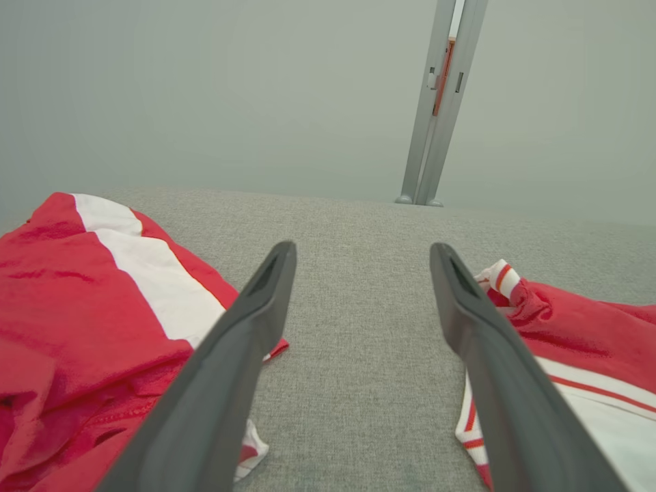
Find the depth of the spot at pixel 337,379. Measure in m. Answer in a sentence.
In this image, the depth of the spot at pixel 337,379 is roughly 0.208 m.
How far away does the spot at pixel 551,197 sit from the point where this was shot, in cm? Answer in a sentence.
In camera coordinates, the spot at pixel 551,197 has a depth of 73.0 cm.
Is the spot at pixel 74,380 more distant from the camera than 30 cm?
no
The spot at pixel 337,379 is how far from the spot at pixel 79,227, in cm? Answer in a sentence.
The vector from the spot at pixel 79,227 to the spot at pixel 337,379 has a length of 23.0 cm.
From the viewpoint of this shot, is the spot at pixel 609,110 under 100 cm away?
yes
